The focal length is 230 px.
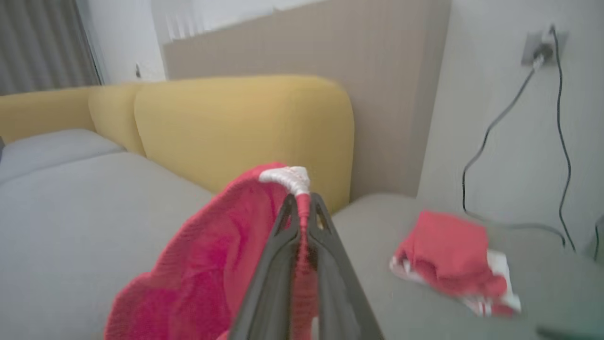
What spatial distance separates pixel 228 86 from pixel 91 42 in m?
2.769

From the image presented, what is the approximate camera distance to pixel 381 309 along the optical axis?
0.318 m

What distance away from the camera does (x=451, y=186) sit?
2.828 feet

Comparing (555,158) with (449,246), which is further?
(555,158)

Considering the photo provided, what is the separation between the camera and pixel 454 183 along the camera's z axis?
0.853 m

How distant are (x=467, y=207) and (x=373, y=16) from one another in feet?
2.406

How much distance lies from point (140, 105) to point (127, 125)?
0.980 feet

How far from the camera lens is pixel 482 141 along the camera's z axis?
754mm

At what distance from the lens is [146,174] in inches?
34.34

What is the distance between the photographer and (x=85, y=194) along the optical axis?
705 mm

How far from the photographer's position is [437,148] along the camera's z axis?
850 millimetres

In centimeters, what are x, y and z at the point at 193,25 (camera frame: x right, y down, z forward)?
(-69.9, -99.5, 144.6)

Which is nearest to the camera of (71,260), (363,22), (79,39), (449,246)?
(449,246)

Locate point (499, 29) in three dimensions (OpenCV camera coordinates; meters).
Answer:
(0.576, -0.439, 0.637)

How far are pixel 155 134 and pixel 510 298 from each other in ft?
4.108

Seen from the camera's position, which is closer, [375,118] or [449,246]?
[449,246]

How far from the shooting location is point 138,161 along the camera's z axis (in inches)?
40.70

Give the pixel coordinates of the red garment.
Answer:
(203,264)
